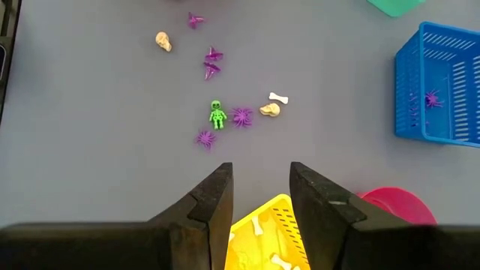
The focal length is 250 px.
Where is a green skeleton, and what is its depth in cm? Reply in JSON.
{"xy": [217, 115], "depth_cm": 29.5}
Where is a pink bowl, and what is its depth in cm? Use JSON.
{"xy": [395, 199], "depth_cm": 29.7}
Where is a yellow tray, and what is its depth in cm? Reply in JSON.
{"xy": [253, 248], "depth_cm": 28.4}
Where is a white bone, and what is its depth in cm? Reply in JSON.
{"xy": [274, 97], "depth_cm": 31.7}
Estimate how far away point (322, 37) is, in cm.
34.7
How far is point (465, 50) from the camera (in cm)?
34.0
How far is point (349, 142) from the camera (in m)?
0.33
